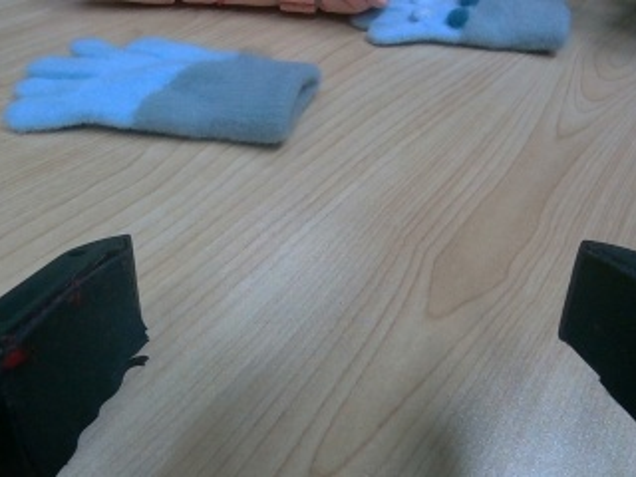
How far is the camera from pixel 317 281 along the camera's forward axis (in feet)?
0.456

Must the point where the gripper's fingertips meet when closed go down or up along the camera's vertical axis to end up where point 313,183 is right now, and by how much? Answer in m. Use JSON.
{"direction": "up", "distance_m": 0.028}

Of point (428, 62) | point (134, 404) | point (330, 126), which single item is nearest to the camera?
point (134, 404)

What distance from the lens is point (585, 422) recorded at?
11.6cm

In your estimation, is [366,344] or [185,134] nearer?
[366,344]

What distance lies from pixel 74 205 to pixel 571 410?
171 millimetres

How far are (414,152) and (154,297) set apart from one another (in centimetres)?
12.1

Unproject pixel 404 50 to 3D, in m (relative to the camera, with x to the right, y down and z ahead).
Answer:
(0.049, -0.108, 0.247)

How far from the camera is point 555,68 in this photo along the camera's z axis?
0.810 feet

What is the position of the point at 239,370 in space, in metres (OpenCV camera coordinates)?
(-0.022, 0.036, 0.118)

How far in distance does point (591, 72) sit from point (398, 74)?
114 millimetres

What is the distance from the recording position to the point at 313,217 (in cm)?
15.7

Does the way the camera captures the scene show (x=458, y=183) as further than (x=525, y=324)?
Yes

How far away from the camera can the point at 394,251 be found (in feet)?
0.492

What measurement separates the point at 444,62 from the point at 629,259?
7.68 inches

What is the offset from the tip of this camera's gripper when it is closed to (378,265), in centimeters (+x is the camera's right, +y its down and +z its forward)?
(1.2, 0.2, 3.2)

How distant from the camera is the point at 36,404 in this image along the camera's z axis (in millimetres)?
57

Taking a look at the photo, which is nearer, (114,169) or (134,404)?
(134,404)

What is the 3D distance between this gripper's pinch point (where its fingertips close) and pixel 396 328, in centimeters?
3.1

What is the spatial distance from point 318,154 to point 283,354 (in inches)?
3.60

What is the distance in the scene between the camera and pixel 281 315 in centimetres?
13.0

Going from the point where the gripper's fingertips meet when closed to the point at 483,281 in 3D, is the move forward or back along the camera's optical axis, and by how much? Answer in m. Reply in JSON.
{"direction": "forward", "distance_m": 0.032}

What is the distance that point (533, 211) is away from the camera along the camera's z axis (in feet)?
0.551

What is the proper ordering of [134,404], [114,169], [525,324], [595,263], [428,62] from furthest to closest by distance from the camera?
[428,62] > [114,169] > [525,324] > [134,404] > [595,263]

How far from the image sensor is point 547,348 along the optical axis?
0.425 ft

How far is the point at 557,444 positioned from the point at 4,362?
12.3cm

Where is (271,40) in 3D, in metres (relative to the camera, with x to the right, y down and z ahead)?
(-0.027, -0.113, 0.245)
